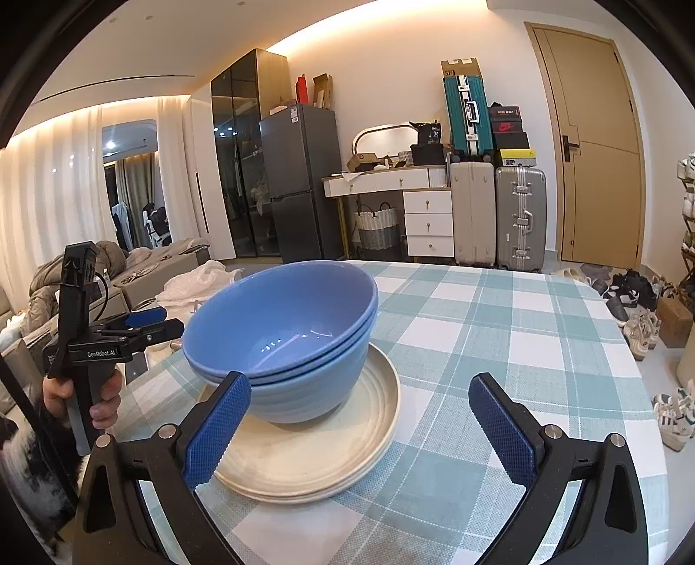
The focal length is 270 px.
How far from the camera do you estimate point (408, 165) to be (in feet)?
6.458

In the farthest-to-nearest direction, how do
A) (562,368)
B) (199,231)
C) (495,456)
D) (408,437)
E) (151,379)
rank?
(199,231), (151,379), (562,368), (408,437), (495,456)

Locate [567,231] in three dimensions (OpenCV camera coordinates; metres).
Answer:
(2.060, -0.683, 1.983)

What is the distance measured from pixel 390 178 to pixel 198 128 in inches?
127.44

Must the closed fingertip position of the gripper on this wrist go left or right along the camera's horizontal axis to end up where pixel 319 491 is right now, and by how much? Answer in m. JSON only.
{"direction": "left", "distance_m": 0.031}

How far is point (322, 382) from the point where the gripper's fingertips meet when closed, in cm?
5.9

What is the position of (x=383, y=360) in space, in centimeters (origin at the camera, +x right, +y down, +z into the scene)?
(2.5, 6.2, 27.2)

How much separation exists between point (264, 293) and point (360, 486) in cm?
22.7

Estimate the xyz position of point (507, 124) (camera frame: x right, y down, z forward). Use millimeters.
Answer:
(1144, -1363, 1489)

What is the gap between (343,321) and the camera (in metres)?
0.276

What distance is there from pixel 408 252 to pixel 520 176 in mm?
1131

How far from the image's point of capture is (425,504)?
0.540 feet

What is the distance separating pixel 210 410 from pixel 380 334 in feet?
1.180

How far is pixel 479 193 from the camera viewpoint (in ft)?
5.629

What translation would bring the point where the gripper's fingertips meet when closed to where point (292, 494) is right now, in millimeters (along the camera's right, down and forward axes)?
(-51, 105, 24)

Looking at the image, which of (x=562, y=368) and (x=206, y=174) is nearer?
(x=562, y=368)

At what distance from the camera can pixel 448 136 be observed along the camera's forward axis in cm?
191.7

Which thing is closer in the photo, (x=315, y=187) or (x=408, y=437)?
(x=408, y=437)

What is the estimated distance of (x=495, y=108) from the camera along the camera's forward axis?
1.485 metres

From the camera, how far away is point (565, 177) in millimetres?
1772

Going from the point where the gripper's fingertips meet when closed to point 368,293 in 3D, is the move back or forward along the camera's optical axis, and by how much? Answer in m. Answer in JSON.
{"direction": "forward", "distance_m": 0.098}

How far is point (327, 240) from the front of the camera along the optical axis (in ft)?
8.569

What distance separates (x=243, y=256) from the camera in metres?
3.570

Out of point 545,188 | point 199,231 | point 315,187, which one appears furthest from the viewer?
point 199,231

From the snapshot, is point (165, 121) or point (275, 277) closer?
point (275, 277)

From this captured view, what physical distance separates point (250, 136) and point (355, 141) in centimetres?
153.3

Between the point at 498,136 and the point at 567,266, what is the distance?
1.303 m
